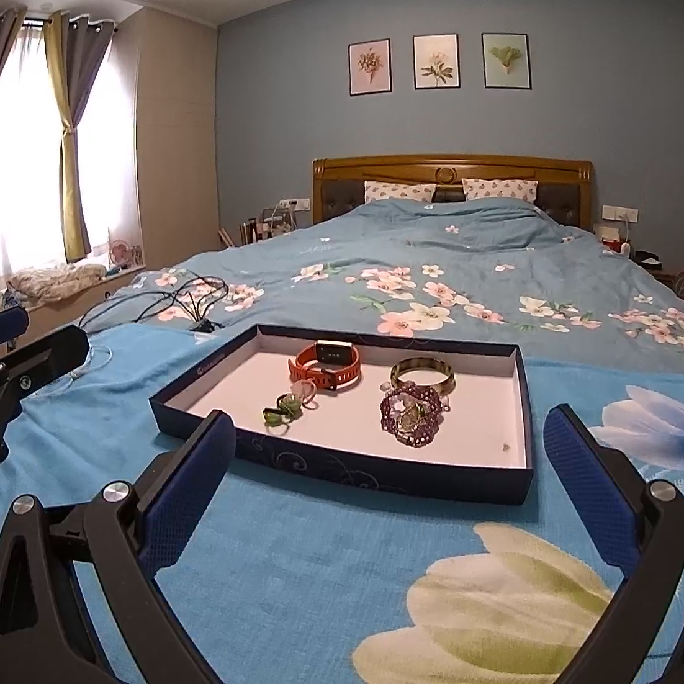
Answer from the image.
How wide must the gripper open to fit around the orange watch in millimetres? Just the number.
73

